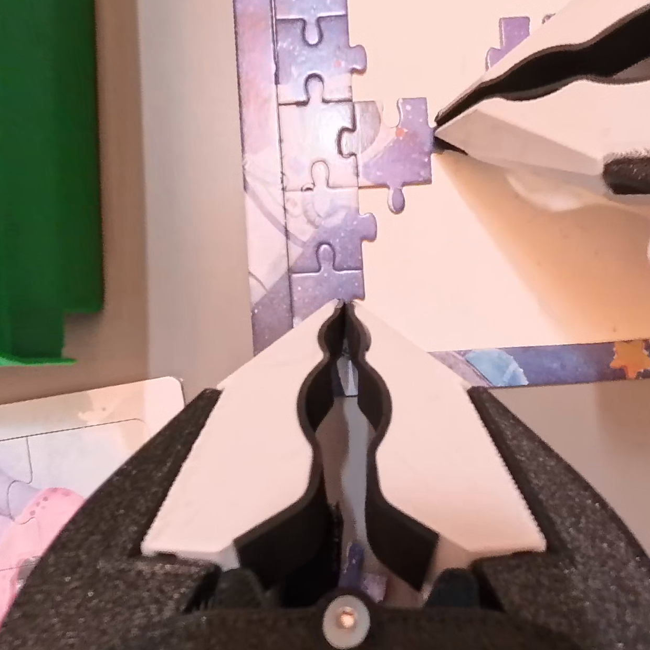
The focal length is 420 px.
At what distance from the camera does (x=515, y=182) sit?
0.155 metres

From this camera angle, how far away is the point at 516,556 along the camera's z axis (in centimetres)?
5.9

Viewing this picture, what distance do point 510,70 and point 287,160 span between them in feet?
0.258

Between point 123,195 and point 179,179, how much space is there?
22 mm

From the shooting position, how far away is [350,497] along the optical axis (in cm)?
15.3

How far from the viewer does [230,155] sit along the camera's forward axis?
6.51 inches

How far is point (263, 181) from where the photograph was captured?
16.3 cm

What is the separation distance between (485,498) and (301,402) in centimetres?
4.1

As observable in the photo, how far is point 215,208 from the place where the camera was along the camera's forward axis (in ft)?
0.541

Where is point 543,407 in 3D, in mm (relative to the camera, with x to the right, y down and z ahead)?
(81, 31, 149)

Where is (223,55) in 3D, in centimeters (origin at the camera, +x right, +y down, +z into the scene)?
(-3.7, -10.0, 16.8)

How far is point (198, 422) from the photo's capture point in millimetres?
87

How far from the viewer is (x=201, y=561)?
0.203ft

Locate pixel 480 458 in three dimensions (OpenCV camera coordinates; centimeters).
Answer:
(2.9, 2.5, 7.5)

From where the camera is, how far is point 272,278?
16.1 cm
